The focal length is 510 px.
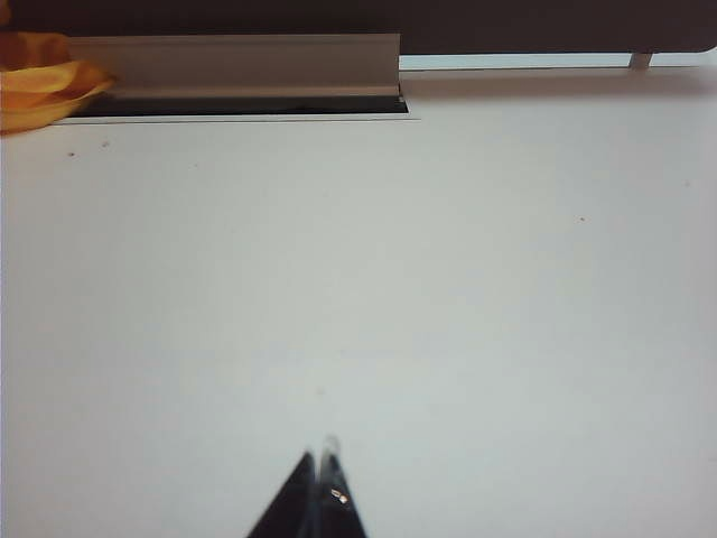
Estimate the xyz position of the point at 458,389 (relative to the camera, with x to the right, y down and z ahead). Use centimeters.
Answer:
(4.4, 5.8, 24.9)

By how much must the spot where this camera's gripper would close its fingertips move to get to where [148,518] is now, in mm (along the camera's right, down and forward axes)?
(-76, 59, 105)

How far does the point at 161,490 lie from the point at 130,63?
0.508 meters

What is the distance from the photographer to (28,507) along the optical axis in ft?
0.663

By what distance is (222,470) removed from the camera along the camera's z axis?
21.5 cm

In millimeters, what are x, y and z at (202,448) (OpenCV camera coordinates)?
(-73, 78, 224)

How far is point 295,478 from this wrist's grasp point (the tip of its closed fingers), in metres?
0.127

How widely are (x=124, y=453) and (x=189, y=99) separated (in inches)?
17.47

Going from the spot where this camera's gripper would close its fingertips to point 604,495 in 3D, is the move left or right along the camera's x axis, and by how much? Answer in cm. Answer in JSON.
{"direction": "right", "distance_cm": 10.5}

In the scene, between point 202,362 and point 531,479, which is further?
point 202,362

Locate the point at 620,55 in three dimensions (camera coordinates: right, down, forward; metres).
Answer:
(0.321, -0.274, 0.652)

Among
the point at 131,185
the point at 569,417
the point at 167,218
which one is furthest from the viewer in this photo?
the point at 131,185

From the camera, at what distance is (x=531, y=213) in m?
0.378

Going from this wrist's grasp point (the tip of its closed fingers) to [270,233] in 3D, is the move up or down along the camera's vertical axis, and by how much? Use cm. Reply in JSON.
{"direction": "up", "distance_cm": 6.4}

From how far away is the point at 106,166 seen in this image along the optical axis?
1.428 ft

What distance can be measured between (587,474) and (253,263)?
22.0 centimetres

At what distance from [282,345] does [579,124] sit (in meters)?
0.395

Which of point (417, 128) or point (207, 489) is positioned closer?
point (207, 489)

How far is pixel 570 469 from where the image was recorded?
0.216 meters

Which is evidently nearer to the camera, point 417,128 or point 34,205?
point 34,205

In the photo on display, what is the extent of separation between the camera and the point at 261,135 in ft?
1.601

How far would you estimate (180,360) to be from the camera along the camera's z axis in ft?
0.865

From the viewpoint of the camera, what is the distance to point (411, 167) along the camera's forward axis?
436 mm

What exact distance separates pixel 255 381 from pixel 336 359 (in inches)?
1.65

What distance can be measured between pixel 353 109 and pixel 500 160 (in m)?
0.179

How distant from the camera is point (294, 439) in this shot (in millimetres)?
227

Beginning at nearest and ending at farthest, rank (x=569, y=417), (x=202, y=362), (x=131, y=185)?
(x=569, y=417), (x=202, y=362), (x=131, y=185)
